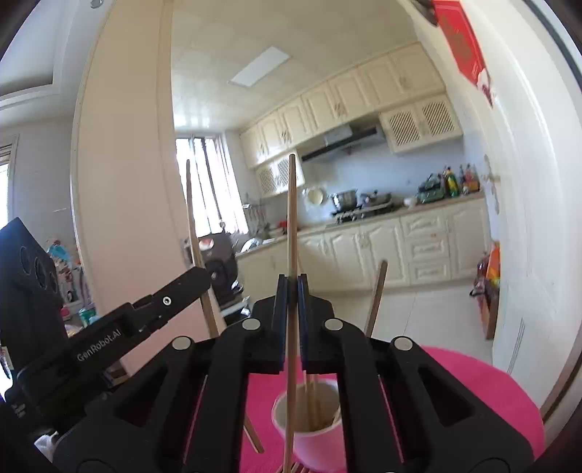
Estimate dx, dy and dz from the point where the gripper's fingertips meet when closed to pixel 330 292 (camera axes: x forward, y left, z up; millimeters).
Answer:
(2296, -416, -736)

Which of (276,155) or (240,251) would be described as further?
(276,155)

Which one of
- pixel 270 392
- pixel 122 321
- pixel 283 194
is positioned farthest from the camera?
pixel 283 194

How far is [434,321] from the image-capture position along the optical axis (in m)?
1.275

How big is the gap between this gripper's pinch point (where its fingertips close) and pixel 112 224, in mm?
440

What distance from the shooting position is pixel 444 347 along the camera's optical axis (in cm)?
97.9

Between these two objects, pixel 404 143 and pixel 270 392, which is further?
pixel 404 143

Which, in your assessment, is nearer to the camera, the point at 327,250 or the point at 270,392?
the point at 270,392

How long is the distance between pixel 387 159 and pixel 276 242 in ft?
4.872

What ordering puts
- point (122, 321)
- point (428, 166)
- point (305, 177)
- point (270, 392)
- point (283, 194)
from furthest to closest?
point (283, 194) > point (305, 177) > point (428, 166) > point (270, 392) > point (122, 321)

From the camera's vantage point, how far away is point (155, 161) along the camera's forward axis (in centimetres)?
45.7

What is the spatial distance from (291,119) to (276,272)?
172.8 centimetres

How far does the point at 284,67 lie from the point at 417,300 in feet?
7.934

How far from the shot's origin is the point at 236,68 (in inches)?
61.27

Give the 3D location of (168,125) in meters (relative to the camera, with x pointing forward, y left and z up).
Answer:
(0.495, 0.336, 0.266)

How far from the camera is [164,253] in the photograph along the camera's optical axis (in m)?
0.445

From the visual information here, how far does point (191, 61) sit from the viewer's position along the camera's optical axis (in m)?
1.271

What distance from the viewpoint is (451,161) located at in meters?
1.767

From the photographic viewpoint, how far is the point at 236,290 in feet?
3.369

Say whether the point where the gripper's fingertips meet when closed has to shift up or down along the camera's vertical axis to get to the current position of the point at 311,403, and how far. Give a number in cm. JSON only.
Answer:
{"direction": "down", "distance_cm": 15.3}

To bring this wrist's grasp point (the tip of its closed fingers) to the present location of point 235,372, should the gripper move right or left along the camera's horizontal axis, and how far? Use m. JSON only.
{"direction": "left", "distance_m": 0.018}

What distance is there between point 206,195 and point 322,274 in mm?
1651

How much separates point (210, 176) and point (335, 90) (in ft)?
5.866

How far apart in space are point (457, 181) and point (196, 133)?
3003 mm

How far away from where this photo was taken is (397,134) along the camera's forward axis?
187.5cm

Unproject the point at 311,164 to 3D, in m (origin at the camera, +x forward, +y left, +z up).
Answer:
(2.742, -0.236, 0.748)

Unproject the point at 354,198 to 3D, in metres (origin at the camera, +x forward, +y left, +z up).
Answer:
(2.351, -0.662, 0.279)
